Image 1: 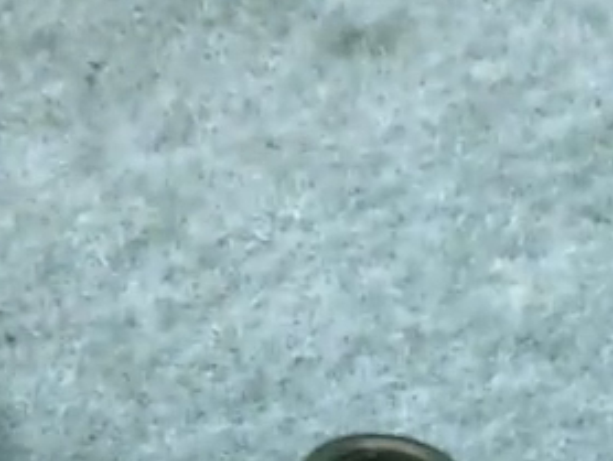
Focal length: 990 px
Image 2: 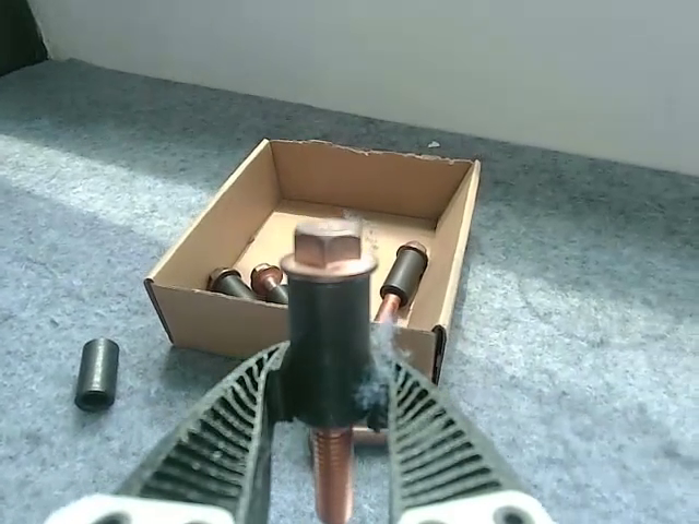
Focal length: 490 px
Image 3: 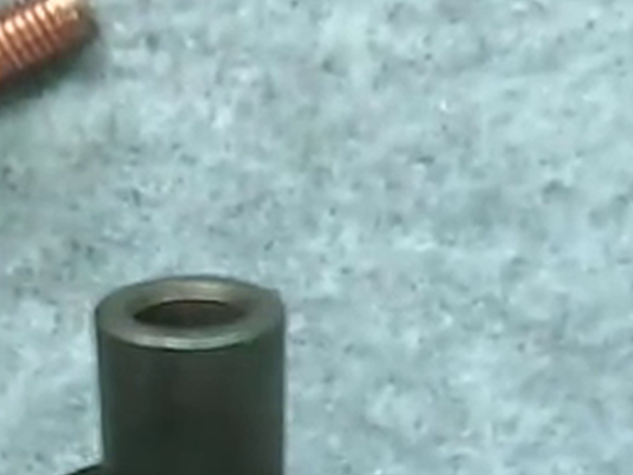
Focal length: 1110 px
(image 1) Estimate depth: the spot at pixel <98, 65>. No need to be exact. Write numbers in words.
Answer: Twenty-one centimetres
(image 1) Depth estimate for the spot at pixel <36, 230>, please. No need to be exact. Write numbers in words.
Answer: Twenty centimetres
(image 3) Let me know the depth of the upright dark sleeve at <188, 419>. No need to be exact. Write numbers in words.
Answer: Ten centimetres
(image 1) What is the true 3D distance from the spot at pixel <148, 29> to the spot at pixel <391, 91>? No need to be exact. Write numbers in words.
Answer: Five centimetres
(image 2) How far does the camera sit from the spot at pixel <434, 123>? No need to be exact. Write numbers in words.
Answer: Forty-seven centimetres
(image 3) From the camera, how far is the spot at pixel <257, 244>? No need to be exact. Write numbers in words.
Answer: Fifteen centimetres
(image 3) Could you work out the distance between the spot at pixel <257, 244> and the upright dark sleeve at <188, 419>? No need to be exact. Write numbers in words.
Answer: Five centimetres
